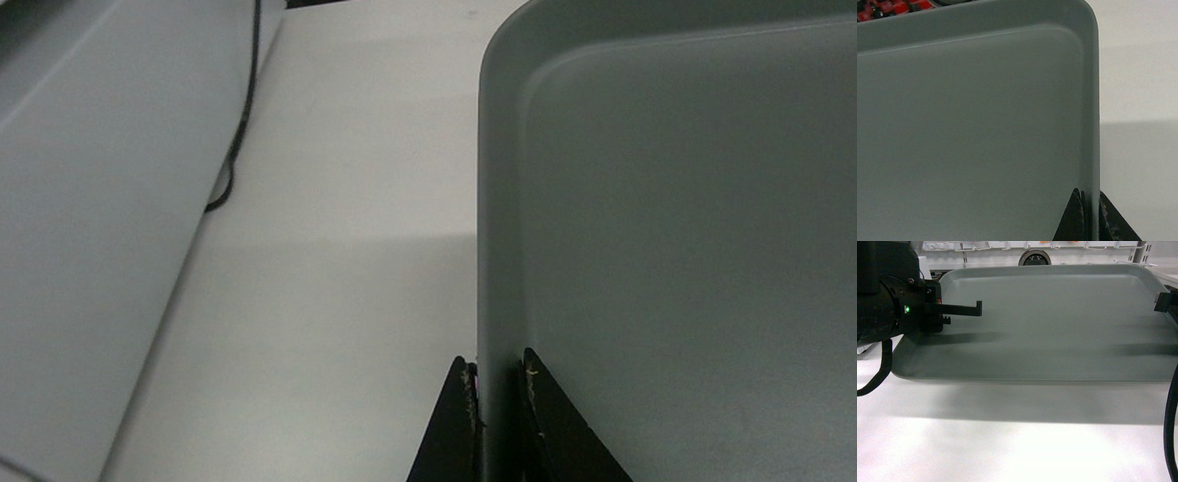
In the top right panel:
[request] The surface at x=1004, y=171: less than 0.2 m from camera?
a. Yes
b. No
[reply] a
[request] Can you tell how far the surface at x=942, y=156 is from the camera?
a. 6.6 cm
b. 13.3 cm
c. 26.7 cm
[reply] b
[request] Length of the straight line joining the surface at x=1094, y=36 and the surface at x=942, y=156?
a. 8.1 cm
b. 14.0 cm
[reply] a
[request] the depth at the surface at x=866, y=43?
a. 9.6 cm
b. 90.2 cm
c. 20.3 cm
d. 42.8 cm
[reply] c
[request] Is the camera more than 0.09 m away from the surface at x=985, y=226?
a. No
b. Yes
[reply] b
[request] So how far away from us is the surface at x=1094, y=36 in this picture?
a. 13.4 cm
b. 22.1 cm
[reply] a
